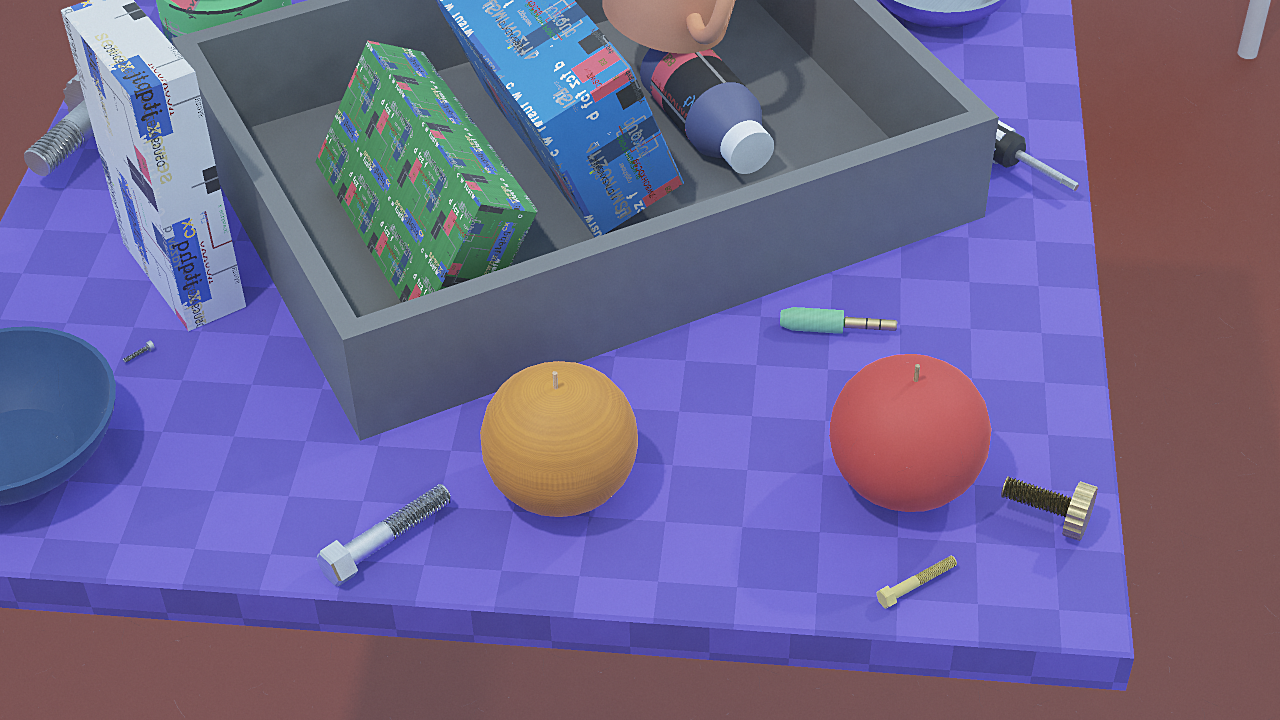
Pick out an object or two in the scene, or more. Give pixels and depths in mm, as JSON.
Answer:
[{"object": "box", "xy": [420, 176], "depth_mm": 1081}]

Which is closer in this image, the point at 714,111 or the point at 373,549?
the point at 373,549

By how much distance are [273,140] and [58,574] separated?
0.35 m

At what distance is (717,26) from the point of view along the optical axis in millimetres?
1145

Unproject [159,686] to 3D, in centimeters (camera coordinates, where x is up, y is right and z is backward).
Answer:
(-34.9, -51.3, -206.9)

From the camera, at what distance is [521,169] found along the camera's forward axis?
1.20 meters

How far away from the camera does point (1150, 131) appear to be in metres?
2.72

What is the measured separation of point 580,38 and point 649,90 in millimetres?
128

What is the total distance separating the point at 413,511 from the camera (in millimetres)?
986

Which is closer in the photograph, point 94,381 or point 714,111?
point 94,381

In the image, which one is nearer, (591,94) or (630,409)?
(630,409)

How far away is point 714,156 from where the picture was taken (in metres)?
1.19

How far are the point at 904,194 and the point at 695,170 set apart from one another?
144mm

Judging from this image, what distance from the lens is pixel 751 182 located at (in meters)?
1.19

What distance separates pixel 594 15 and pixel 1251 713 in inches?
45.22

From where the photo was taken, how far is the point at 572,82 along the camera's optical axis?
108.5cm

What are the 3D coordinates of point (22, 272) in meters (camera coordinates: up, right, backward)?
(0.052, -0.364, -1.144)

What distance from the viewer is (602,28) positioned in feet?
4.29
